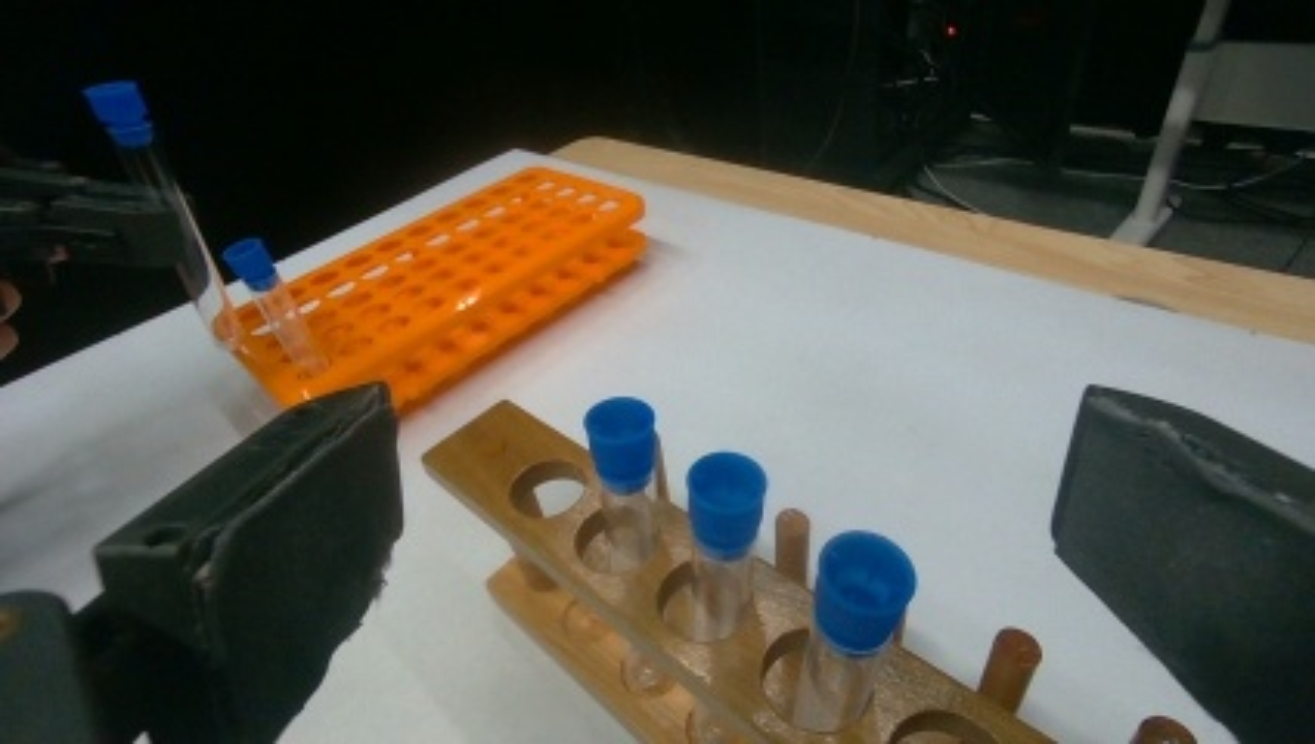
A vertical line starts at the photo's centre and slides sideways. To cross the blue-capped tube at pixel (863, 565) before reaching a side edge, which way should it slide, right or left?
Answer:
right
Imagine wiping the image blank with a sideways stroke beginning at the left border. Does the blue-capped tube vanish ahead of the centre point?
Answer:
no
